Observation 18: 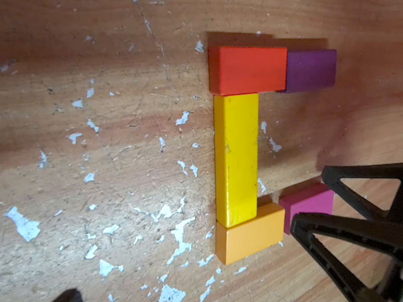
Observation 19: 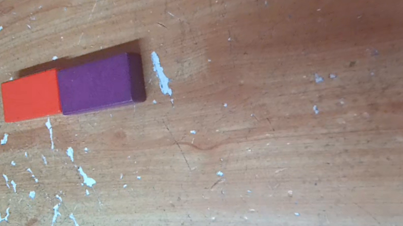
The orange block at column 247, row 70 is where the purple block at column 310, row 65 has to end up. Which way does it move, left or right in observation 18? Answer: left
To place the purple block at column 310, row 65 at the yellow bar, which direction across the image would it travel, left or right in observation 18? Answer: left
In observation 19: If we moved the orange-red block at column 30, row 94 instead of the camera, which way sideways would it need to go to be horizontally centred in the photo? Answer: right
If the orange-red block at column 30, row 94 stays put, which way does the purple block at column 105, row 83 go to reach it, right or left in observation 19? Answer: left
